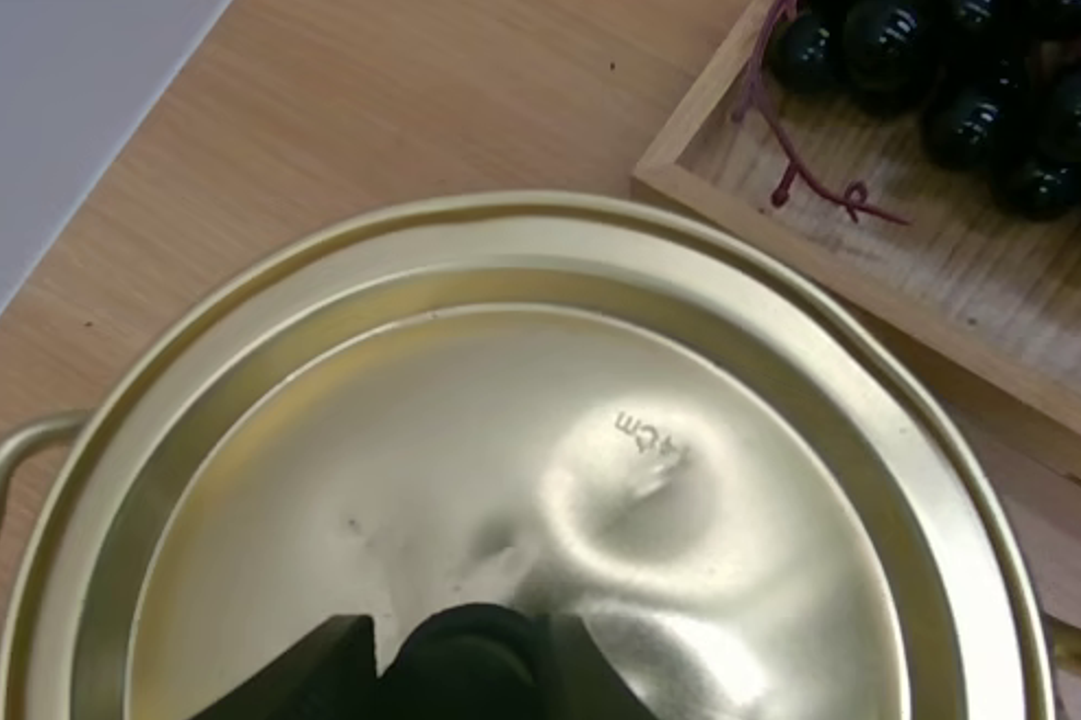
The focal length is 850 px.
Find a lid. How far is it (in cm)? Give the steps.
Position in the image: (535, 403)
Opposite edges: (71, 460), (1038, 623)
Size in pixels = √((1038 − 71)² + (623 − 460)²) = 981 px
Physical size ≈ 15.7 cm
Distance = focal length × physical size / size in pixels = 850 × 15.7 / 981 = 13.6 cm
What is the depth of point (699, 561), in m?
0.138
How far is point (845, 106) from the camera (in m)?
0.223
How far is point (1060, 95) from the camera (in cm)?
17.5
